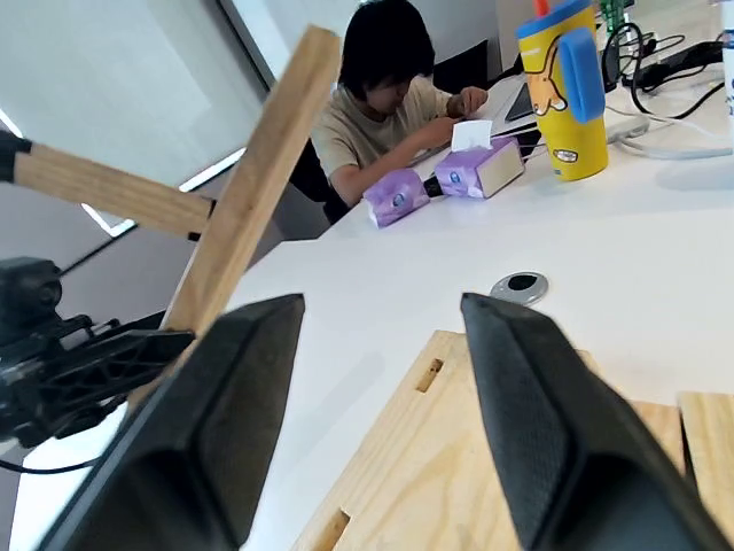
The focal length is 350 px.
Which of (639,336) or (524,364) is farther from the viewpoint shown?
(639,336)

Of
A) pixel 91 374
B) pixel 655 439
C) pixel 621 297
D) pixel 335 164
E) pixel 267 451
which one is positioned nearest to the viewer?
pixel 655 439

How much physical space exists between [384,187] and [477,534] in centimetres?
61.3

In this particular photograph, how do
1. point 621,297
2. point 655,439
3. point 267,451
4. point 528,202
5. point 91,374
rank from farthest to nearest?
point 528,202 > point 621,297 > point 91,374 > point 267,451 > point 655,439

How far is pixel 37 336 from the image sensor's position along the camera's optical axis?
0.216 meters

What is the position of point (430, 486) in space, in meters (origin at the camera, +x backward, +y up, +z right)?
(-0.222, -0.122, 0.037)

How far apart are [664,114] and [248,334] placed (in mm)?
682

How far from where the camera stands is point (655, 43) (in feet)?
2.353

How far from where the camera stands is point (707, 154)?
0.387m

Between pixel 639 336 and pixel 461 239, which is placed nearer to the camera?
pixel 639 336

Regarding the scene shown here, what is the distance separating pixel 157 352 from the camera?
22.6cm

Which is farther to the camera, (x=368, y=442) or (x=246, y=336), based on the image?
(x=368, y=442)

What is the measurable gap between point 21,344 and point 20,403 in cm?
3.5

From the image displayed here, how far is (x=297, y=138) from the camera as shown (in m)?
0.226

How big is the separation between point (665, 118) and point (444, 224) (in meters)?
0.339

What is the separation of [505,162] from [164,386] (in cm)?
61.6

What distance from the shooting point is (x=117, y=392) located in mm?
219

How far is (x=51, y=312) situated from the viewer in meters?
0.231

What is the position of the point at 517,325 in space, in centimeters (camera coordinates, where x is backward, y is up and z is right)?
(-7.2, -0.7, 3.0)

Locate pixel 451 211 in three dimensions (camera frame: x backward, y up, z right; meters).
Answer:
(-0.611, 0.143, 0.140)

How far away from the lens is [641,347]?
254 millimetres

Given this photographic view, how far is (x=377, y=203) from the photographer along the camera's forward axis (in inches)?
27.37

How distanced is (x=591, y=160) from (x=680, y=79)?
11.67 inches
